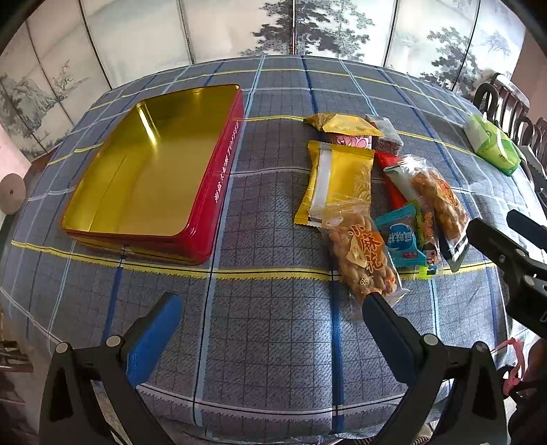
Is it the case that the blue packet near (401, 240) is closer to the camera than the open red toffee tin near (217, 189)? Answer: yes
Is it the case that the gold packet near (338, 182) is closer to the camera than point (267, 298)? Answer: no
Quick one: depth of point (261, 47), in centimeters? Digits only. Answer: 75.7
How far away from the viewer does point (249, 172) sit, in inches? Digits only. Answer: 9.1
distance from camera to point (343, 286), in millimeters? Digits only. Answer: 164
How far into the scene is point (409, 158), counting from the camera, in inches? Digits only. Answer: 7.5
